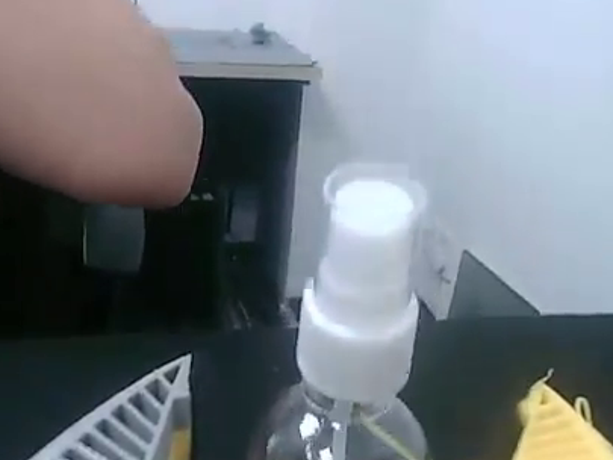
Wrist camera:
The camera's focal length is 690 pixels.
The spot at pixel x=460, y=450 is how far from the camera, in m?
0.312
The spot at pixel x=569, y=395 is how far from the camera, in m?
0.361
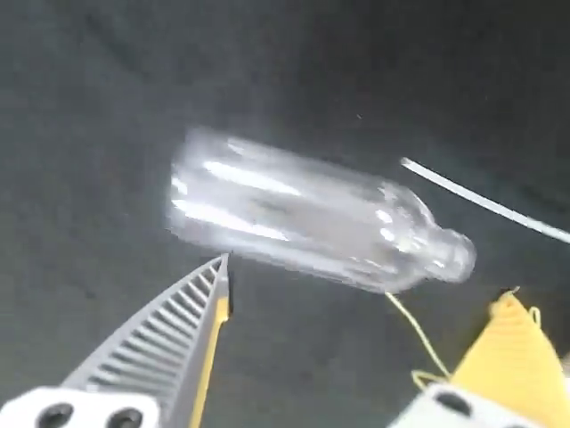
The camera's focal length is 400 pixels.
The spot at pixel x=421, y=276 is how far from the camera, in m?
0.185
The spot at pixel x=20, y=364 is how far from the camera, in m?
0.237
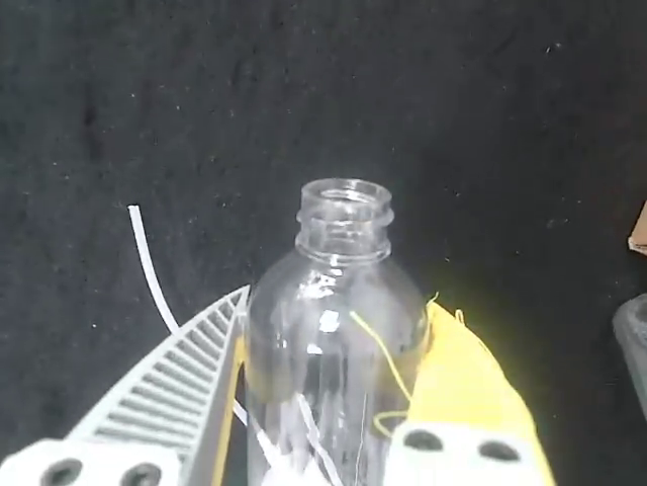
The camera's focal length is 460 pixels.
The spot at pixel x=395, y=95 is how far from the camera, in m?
0.164
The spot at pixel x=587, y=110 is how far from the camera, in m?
0.166
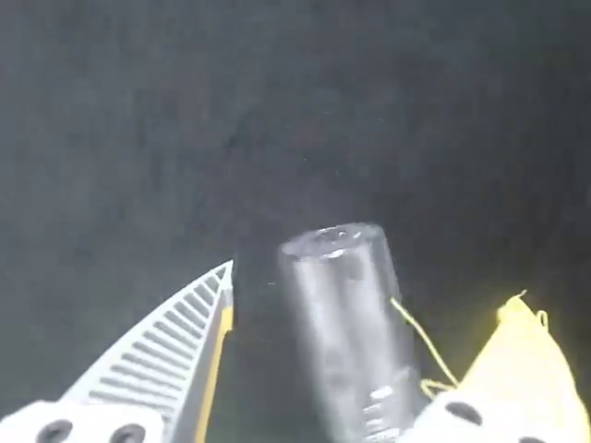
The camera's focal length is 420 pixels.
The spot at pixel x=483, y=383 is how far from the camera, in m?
0.086
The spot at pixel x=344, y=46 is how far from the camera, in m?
0.167
